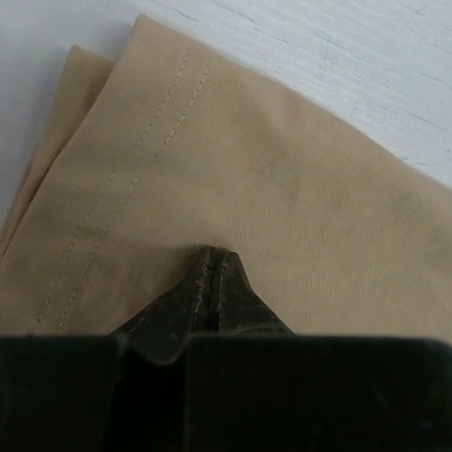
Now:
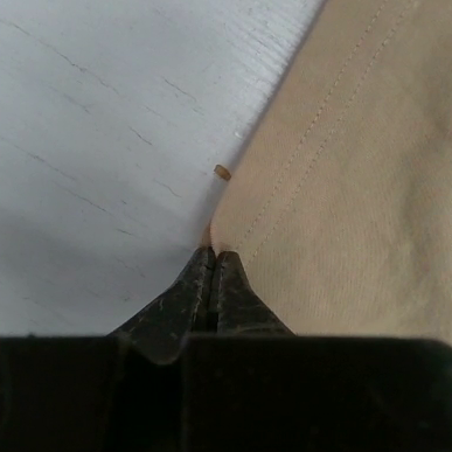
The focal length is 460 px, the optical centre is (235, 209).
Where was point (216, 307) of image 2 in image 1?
on the gripper
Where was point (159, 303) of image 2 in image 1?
on the gripper
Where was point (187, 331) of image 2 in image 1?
on the gripper
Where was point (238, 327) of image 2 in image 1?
on the gripper
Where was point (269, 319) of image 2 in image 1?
on the gripper
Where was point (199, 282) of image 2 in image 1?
on the gripper
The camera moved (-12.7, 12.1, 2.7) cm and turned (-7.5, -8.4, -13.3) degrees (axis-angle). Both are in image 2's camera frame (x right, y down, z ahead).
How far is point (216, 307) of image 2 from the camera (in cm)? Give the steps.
Same point in image 1: it moves with the camera, so can't triangulate
Estimated depth ≈ 9.6 cm
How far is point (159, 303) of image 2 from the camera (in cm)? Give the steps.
Same point in image 1: it moves with the camera, so can't triangulate
Estimated depth ≈ 9.9 cm
